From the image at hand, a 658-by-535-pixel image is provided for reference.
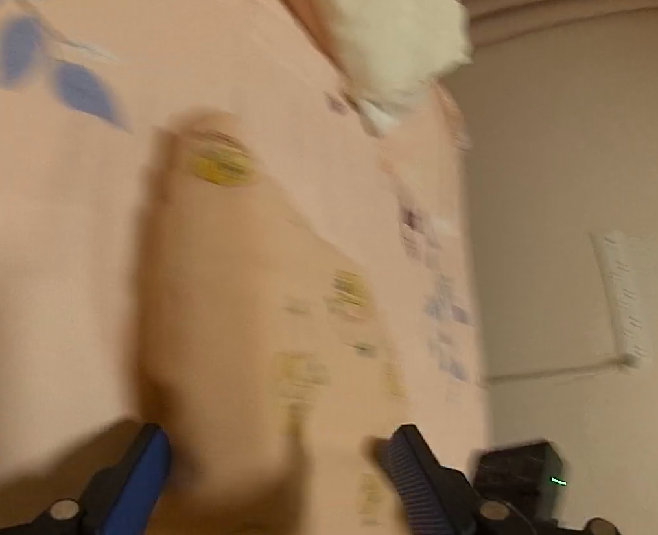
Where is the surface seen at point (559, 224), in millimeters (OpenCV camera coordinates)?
(712, -157, 1086)

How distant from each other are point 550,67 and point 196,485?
5.163 feet

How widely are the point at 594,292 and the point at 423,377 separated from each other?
0.921 metres

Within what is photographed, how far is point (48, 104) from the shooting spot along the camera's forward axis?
0.353 ft

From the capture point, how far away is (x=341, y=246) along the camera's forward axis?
0.296 meters

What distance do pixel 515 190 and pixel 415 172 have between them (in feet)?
2.501

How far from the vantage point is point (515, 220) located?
1152 millimetres

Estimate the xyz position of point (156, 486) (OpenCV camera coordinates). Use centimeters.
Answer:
(-4.7, 5.9, 9.0)

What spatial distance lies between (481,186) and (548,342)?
0.525 m

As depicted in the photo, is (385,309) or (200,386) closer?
(200,386)

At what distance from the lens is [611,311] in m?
0.962

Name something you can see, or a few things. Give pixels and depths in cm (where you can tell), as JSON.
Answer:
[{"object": "white garment", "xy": [381, 15], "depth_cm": 37.0}, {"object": "wall", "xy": [640, 165]}]

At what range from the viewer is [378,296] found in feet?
1.105

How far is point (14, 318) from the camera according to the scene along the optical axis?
0.084 m

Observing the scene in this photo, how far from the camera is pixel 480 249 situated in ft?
3.895

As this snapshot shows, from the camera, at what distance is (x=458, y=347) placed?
579 millimetres

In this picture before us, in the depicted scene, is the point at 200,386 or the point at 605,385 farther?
the point at 605,385

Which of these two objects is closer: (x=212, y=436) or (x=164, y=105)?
(x=212, y=436)
